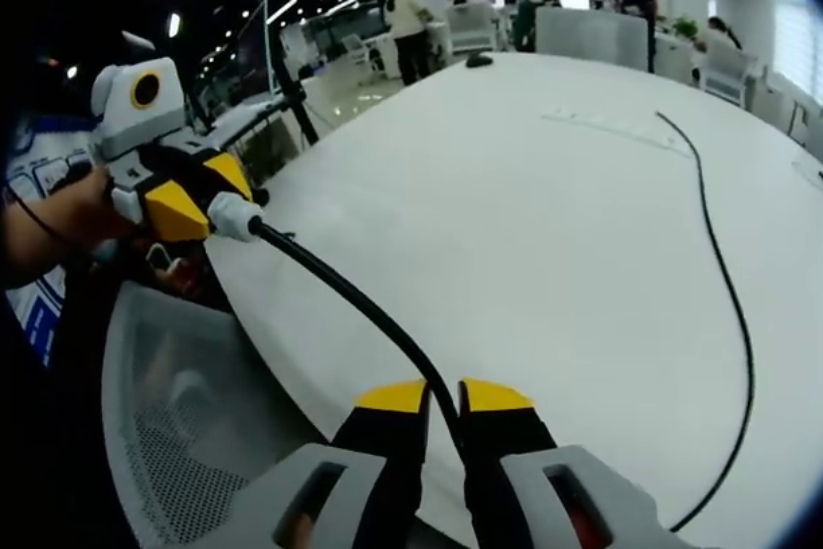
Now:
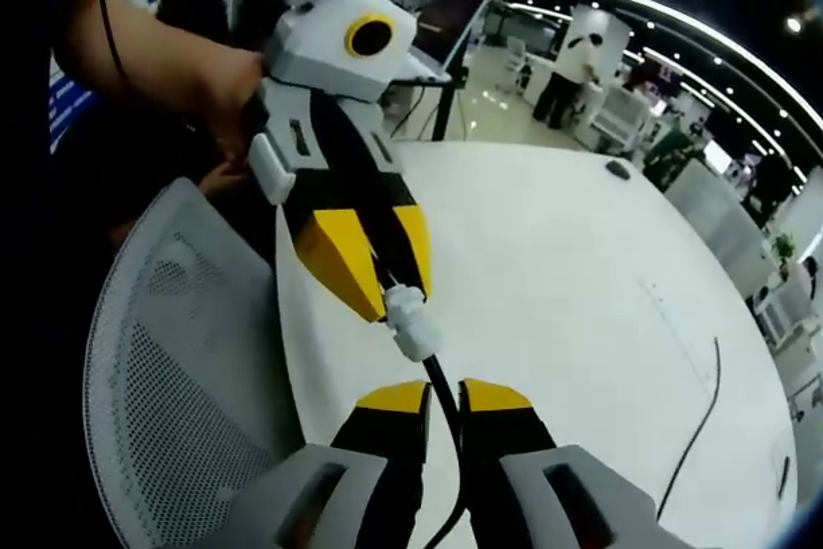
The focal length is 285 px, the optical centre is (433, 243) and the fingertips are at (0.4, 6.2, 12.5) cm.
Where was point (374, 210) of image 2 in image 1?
[189, 173]
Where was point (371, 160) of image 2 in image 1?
[185, 153]
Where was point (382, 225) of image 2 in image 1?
[194, 177]
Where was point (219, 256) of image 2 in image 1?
[186, 326]
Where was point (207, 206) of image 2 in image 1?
[158, 293]
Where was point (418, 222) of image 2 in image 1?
[230, 159]
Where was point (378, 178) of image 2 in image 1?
[191, 158]
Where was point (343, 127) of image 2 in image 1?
[161, 150]
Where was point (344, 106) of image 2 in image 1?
[163, 142]
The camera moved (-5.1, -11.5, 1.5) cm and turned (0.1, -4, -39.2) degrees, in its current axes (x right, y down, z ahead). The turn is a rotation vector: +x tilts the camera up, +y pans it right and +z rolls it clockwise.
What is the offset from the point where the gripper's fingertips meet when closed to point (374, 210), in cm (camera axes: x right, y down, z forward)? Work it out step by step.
Match in image 1: (189, 173)
Lens distortion: too large to triangulate
Estimated depth ≈ 13.8 cm
Right of the camera = (x − centre x) × depth ÷ focal length = (374 − 433) × 13.8 ÷ 285 = -2.9 cm
Down from the camera = (y − centre y) × depth ÷ focal length = (210 − 243) × 13.8 ÷ 285 = -1.6 cm
From the fingertips = (right, down, depth) − fingertips = (-2.9, -1.6, 13.8) − (0.4, 6.2, 12.5) = (-3.3, -7.8, 1.3) cm
Would closing now pinch that exact spot? no
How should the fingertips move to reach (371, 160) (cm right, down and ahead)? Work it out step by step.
Match in image 1: (185, 153)
Lens distortion: too large to triangulate
Estimated depth ≈ 13.9 cm
Right of the camera ≈ -3.2 cm
Down from the camera ≈ -4.2 cm
From the fingertips = (right, down, depth) − fingertips = (-3.2, -4.2, 13.9) − (0.4, 6.2, 12.5) = (-3.6, -10.4, 1.4) cm
Would closing now pinch that exact spot? no
